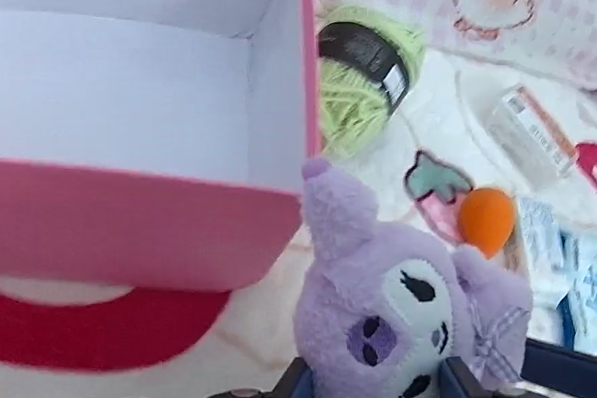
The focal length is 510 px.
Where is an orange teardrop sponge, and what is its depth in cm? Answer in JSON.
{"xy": [485, 217], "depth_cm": 35.2}
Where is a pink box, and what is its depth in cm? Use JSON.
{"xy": [68, 81], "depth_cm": 27.4}
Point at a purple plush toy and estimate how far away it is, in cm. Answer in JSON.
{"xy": [390, 303], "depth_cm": 15.2}
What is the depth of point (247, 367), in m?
0.26
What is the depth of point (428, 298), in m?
0.16
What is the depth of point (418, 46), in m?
0.34
